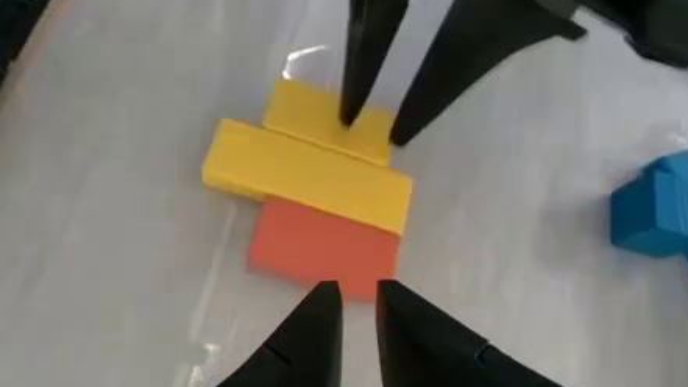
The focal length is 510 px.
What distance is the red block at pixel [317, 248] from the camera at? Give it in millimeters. The distance from the camera to the red block at pixel [317, 248] is 204 millimeters.
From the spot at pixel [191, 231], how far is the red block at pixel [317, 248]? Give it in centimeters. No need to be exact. The estimated distance from the red block at pixel [317, 248] to the spot at pixel [191, 231] is 5 centimeters.
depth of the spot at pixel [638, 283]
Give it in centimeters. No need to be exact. The estimated depth of the spot at pixel [638, 283] from the camera is 25 centimeters.
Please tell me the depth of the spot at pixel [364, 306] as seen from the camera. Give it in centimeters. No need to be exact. Along the camera's viewing axis, the spot at pixel [364, 306] is 21 centimeters out.
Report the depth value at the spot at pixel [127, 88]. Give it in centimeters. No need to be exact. From the viewpoint of this photo, the spot at pixel [127, 88] is 23 centimeters away.
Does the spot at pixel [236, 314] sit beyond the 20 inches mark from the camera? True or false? false
